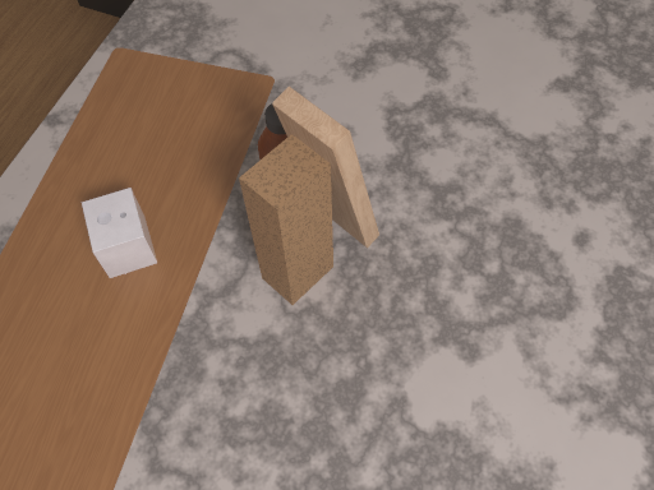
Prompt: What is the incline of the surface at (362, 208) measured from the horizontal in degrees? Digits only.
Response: 89

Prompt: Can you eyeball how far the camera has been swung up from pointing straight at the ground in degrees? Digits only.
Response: 29

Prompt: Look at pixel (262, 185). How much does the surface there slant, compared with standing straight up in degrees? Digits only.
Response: 89

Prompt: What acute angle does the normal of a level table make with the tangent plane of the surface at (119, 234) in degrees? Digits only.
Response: 90

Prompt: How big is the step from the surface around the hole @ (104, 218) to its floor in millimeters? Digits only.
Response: 6

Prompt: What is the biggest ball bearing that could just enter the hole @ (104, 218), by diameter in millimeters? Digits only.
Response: 15

